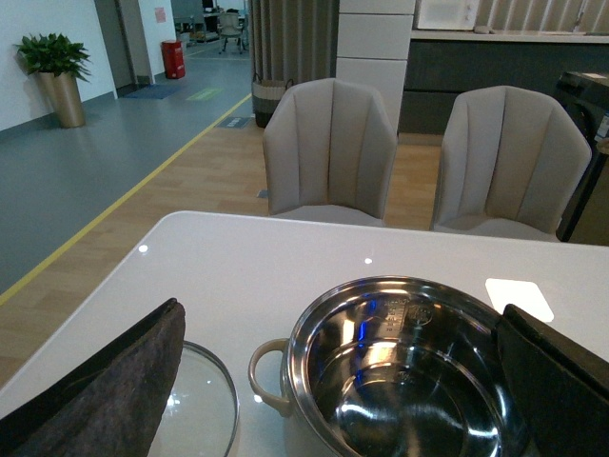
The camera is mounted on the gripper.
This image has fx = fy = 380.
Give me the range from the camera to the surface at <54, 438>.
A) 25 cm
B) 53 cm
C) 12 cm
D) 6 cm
D
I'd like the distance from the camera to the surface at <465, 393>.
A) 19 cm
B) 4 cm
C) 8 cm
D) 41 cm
D
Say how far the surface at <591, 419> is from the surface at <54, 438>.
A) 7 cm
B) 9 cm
B
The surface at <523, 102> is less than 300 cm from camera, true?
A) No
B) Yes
B
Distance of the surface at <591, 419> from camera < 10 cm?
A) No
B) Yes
B
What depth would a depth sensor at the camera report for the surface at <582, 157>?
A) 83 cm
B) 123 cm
B
